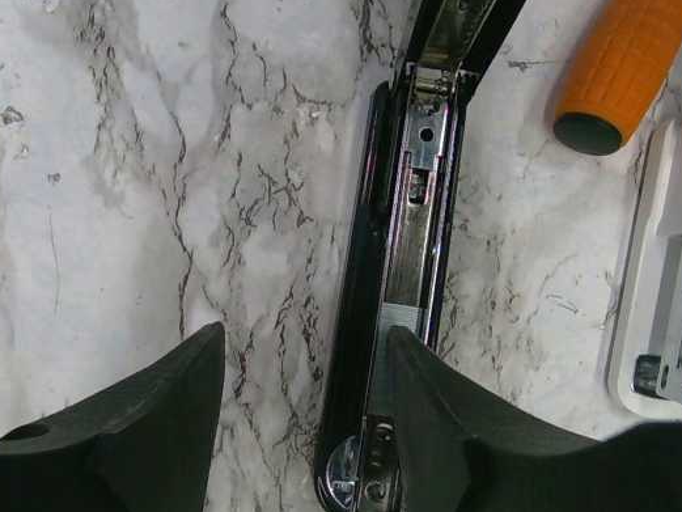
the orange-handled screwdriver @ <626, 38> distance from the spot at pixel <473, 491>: 15.4 centimeters
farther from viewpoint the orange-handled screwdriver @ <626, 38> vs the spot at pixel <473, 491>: the orange-handled screwdriver @ <626, 38>
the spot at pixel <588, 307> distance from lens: 18.4 centimeters
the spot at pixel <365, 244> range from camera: 16.0 centimeters
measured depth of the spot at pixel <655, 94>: 16.3 centimeters
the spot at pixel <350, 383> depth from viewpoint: 16.2 centimeters
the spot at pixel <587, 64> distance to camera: 16.4 centimeters
